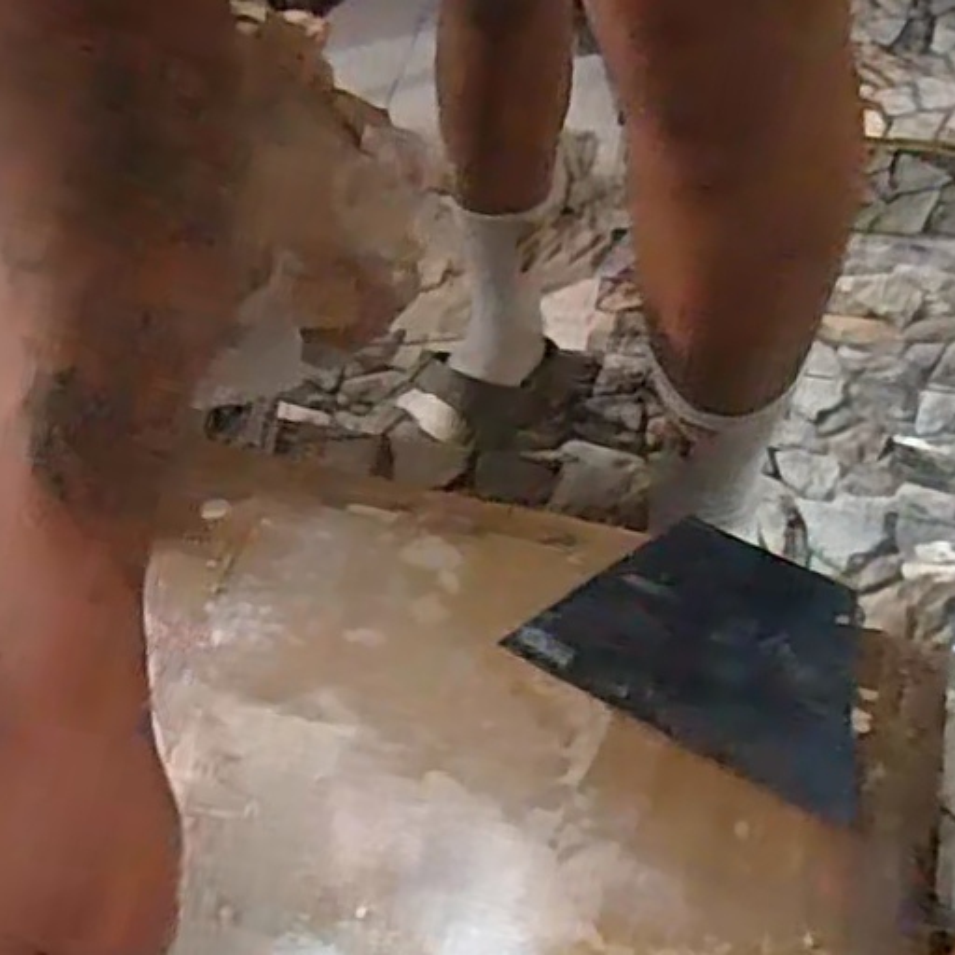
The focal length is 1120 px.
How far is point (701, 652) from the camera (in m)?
0.454
